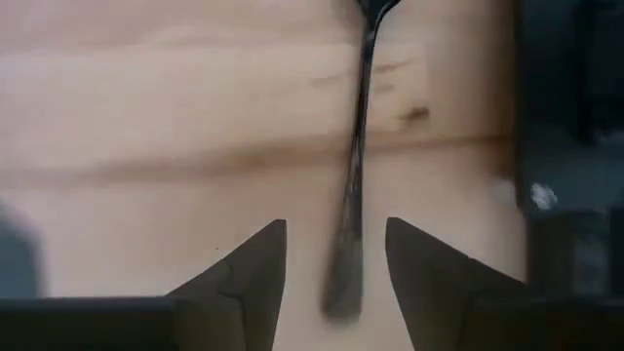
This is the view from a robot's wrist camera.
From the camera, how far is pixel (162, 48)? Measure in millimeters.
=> I'd say 126 mm.
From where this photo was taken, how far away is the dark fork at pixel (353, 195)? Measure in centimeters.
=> Depth: 14.6 cm.
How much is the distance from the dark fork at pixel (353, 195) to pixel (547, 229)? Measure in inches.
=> 3.9 in or so.
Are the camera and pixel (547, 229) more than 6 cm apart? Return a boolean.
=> True
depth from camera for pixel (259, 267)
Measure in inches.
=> Maybe 2.8 in.
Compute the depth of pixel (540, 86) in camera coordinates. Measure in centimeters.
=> 13.4 cm or so.
